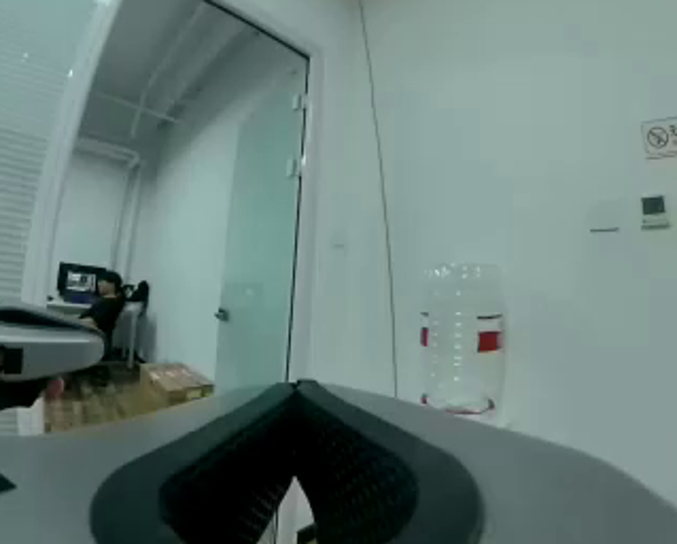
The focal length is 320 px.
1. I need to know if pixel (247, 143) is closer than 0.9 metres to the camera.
No
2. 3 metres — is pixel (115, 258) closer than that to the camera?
No
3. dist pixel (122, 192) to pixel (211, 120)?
2.14 metres
